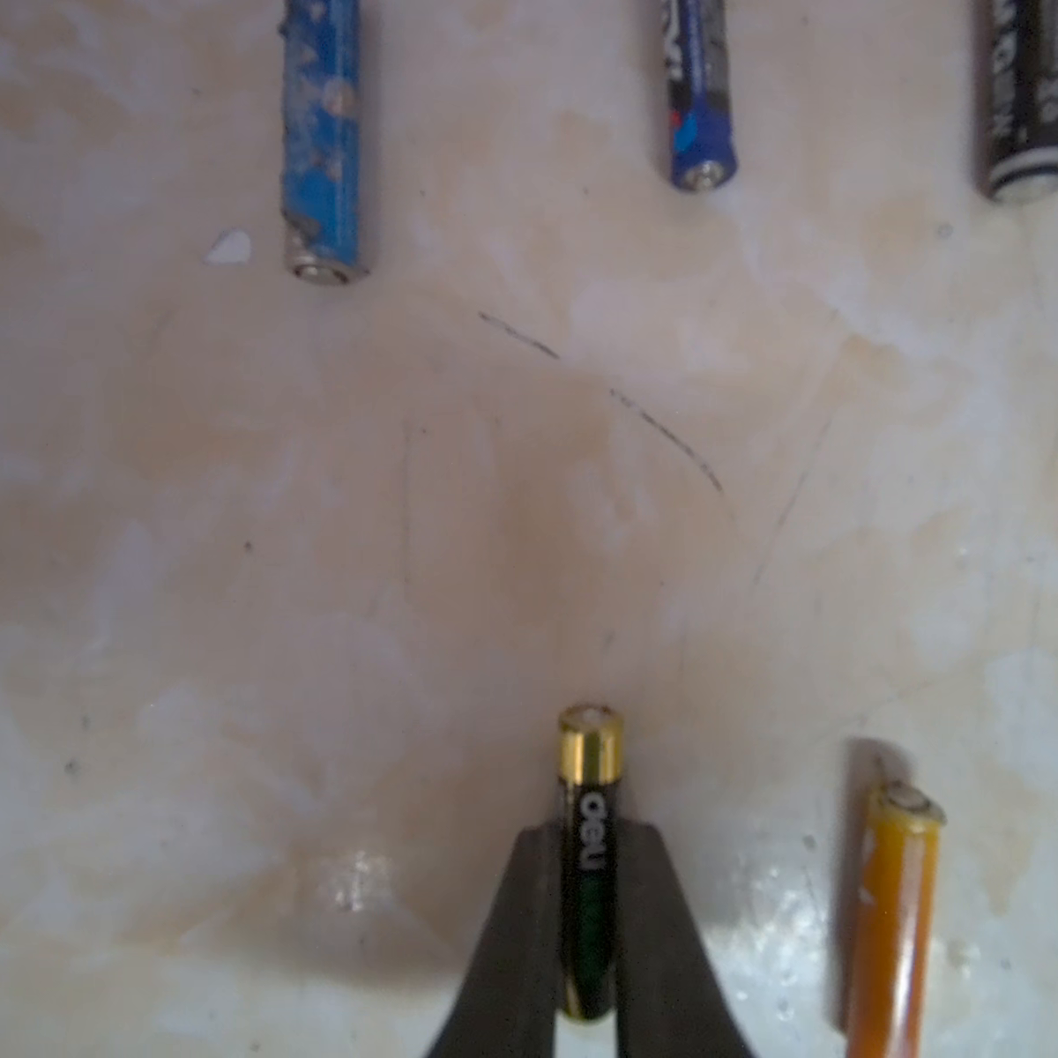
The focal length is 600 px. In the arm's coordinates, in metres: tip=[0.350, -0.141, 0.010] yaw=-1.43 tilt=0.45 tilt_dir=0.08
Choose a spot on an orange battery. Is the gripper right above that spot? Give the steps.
Orange battery: at (896, 916)
Spot straight below the gripper: (584, 858)
Error right in the picture ≈ 0.049 m
Error up in the picture ≈ -0.007 m
Picture right, in the arm's axes = (cos(yaw), sin(yaw)) = (cos(-1.43), sin(-1.43)) = (0.140, -0.990)
Picture up, in the arm's axes = (-sin(yaw), cos(yaw)) = (0.990, 0.140)
Move = error right × picture right + error up × picture up = 0.049 × (0.140, -0.990) + (-0.007) × (0.990, 0.140) = (0.000, -0.049) m
Target = tip + move = (0.350, -0.141) + (0.000, -0.049) = (0.350, -0.190) m
Distance to move = √(0.000² + (-0.049)²) = 0.049 m
Lined up (within 0.02 m)? 0.049 ≥ 0.02, so no
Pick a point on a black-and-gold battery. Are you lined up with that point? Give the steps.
Black-and-gold battery: at (590, 762)
Spot straight below the gripper: (584, 858)
Error right in the picture ≈ 0.001 m
Error up in the picture ≈ 0.017 m
Picture right, in the arm's axes = (cos(yaw), sin(yaw)) = (cos(-1.43), sin(-1.43)) = (0.140, -0.990)
Picture up, in the arm's axes = (-sin(yaw), cos(yaw)) = (0.990, 0.140)
Move = error right × picture right + error up × picture up = 0.001 × (0.140, -0.990) + 0.017 × (0.990, 0.140) = (0.017, 0.001) m
Target = tip + move = (0.350, -0.141) + (0.017, 0.001) = (0.367, -0.140) m
Distance to move = √(0.017² + 0.001²) = 0.017 m
Lined up (within 0.02 m)? 0.017 < 0.02, so yes
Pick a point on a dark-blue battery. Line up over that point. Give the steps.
Dark-blue battery: at (700, 111)
Spot straight below the gripper: (584, 858)
Error right in the picture ≈ 0.018 m
Error up in the picture ≈ 0.108 m
Picture right, in the arm's axes = (cos(yaw), sin(yaw)) = (cos(-1.43), sin(-1.43)) = (0.140, -0.990)
Picture up, in the arm's axes = (-sin(yaw), cos(yaw)) = (0.990, 0.140)
Move = error right × picture right + error up × picture up = 0.018 × (0.140, -0.990) + 0.108 × (0.990, 0.140) = (0.109, -0.003) m
Target = tip + move = (0.350, -0.141) + (0.109, -0.003) = (0.459, -0.144) m
Distance to move = √(0.109² + (-0.003)²) = 0.109 m
Lined up before moving (within 0.02 m)? 0.109 ≥ 0.02, so no
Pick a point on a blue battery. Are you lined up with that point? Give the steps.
Blue battery: at (325, 138)
Spot straight below the gripper: (584, 858)
Error right in the picture ≈ -0.037 m
Error up in the picture ≈ 0.104 m
Picture right, in the arm's axes = (cos(yaw), sin(yaw)) = (cos(-1.43), sin(-1.43)) = (0.140, -0.990)
Picture up, in the arm's axes = (-sin(yaw), cos(yaw)) = (0.990, 0.140)
Move = error right × picture right + error up × picture up = -0.037 × (0.140, -0.990) + 0.104 × (0.990, 0.140) = (0.098, 0.051) m
Target = tip + move = (0.350, -0.141) + (0.098, 0.051) = (0.448, -0.090) m
Distance to move = √(0.098² + 0.051²) = 0.110 m
Lined up (within 0.02 m)? 0.110 ≥ 0.02, so no
